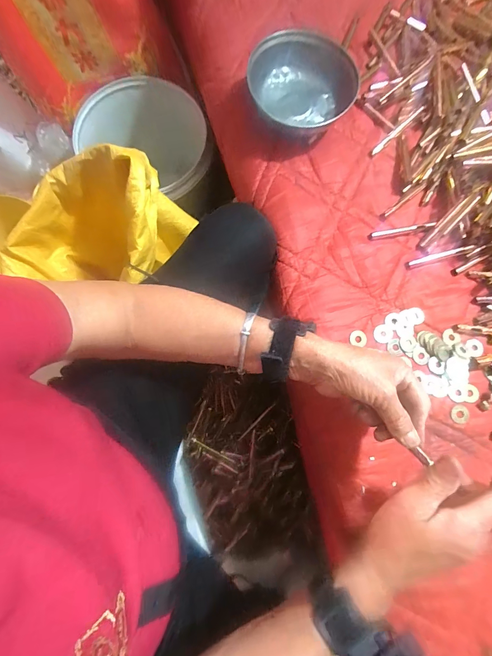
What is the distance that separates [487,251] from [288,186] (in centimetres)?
27.7

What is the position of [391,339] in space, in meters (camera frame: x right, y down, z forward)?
(0.182, 0.014, 0.415)

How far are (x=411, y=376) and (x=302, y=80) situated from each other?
0.431m

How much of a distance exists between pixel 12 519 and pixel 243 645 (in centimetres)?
21.7

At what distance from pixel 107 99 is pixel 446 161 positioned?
663 mm

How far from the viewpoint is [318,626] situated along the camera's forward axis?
0.263 m

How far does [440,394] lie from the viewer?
405 millimetres

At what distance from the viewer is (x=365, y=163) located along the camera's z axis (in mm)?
463

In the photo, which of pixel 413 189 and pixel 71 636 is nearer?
pixel 71 636

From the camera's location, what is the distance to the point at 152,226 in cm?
50.1

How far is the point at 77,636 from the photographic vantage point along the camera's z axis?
0.213m

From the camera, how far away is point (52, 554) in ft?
0.726

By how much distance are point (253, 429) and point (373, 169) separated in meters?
0.516

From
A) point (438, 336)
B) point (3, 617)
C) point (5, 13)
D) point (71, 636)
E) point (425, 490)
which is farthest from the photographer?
point (5, 13)

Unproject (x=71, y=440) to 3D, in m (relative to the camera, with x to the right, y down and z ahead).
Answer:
(-0.142, 0.092, 0.270)

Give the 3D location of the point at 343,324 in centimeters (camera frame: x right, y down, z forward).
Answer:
(12.1, -0.4, 41.2)

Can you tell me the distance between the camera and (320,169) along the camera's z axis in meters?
0.446

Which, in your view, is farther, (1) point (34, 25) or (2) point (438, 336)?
(1) point (34, 25)

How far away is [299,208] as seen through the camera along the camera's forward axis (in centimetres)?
43.7

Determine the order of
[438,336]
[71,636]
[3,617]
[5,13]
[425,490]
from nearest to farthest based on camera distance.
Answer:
[3,617], [71,636], [425,490], [438,336], [5,13]

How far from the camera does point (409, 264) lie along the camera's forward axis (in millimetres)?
434

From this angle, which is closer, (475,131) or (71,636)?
(71,636)

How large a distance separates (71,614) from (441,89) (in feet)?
2.242
